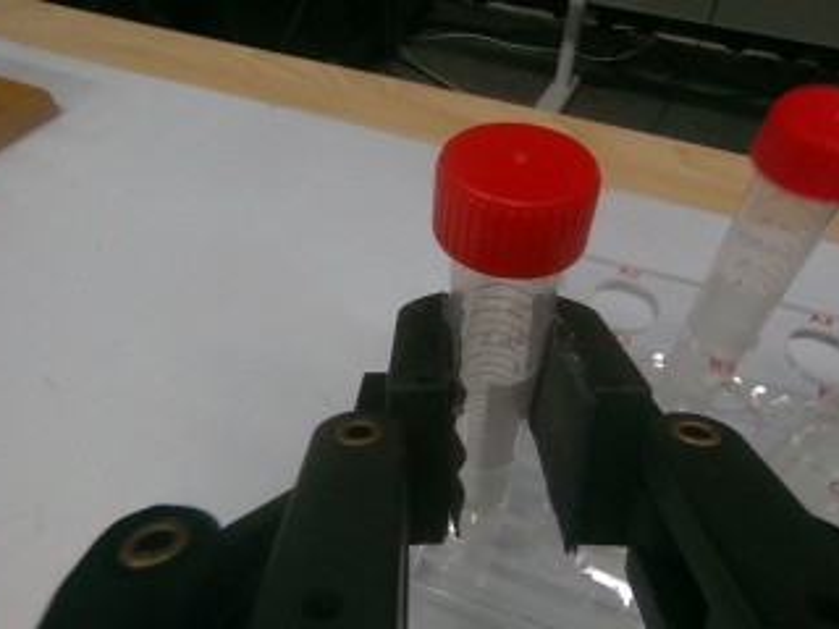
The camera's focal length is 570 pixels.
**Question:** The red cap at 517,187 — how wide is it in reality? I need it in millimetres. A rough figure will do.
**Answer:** 18 mm

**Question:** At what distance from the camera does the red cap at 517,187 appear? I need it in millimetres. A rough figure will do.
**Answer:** 63 mm

